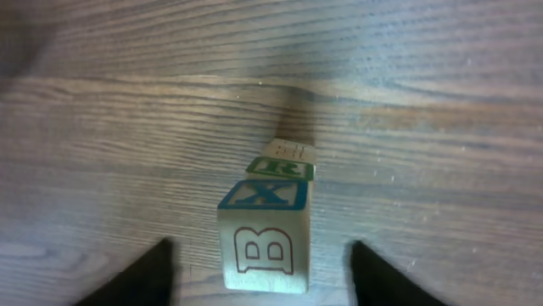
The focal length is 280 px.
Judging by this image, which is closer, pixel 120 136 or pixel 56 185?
pixel 120 136

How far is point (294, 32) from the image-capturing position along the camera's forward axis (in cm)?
18.7

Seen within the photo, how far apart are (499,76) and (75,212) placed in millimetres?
347

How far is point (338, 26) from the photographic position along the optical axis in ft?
0.595

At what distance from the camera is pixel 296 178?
117mm

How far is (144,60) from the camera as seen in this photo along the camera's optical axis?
20.8cm

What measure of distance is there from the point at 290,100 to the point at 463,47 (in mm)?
114

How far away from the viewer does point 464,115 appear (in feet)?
0.591

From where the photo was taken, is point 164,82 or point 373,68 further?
point 164,82

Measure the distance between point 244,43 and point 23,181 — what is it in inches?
9.51

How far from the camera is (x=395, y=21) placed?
0.175 m

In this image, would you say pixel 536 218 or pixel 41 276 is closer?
pixel 536 218

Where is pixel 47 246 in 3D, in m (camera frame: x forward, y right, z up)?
(0.264, -0.214, -0.091)

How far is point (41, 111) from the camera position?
0.764 feet

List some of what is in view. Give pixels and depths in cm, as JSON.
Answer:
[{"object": "tower", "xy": [264, 246], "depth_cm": 8.9}, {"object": "green-marked cube", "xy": [282, 167], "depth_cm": 13.2}]

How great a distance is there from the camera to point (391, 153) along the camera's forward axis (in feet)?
0.634

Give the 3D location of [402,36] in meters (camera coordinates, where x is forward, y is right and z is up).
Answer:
(0.176, 0.086, 0.075)

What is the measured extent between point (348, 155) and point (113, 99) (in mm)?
189
